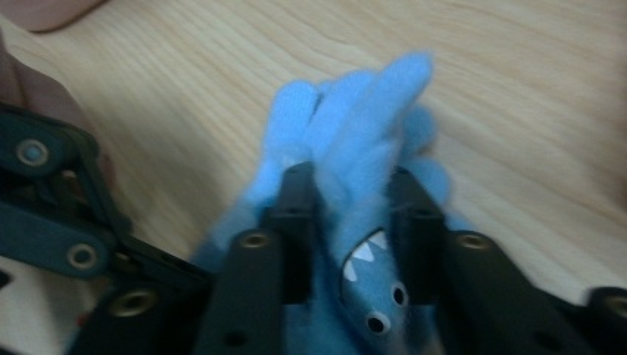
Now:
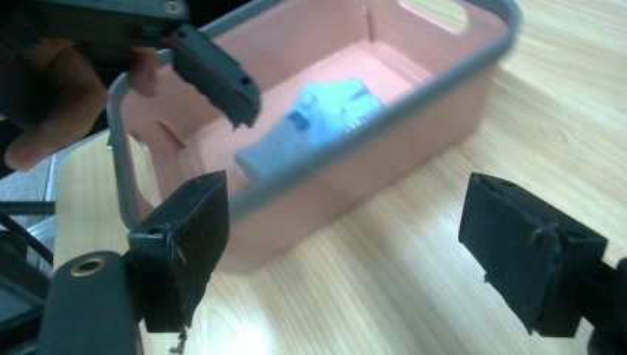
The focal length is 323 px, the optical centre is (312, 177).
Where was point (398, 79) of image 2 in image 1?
out of view
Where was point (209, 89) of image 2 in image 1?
moved
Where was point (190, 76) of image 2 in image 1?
moved
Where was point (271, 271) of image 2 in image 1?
[93, 20]
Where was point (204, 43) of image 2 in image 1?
moved
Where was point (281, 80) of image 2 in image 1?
out of view
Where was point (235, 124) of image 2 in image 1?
moved
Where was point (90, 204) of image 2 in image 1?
out of view
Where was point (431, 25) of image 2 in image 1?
out of view
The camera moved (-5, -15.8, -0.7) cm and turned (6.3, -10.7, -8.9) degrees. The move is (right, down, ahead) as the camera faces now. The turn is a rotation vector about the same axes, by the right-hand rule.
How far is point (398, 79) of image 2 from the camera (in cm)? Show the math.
In image 1: out of view, so can't triangulate
Depth: about 30.9 cm
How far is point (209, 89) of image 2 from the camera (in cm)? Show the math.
In image 1: it moved, so can't triangulate
Depth: about 13.5 cm
